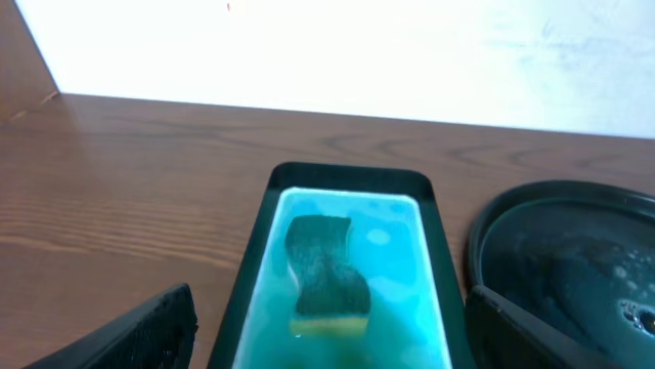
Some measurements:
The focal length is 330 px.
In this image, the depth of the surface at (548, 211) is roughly 407 mm.
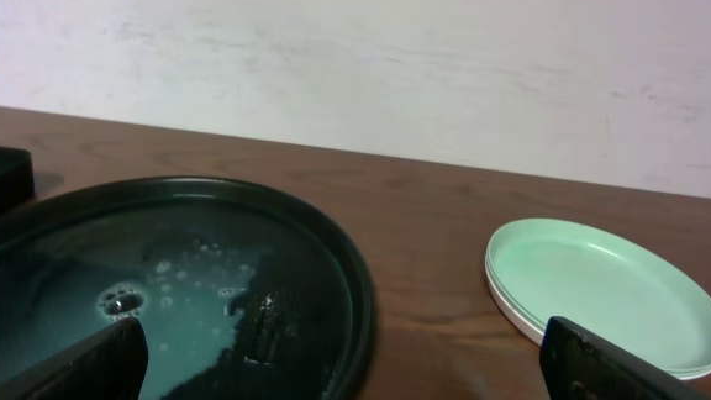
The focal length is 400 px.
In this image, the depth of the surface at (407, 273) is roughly 382 mm.
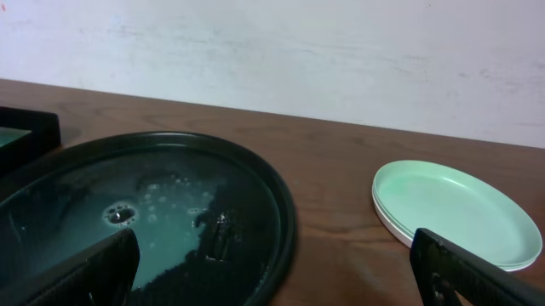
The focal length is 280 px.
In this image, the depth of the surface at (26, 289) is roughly 58 mm.
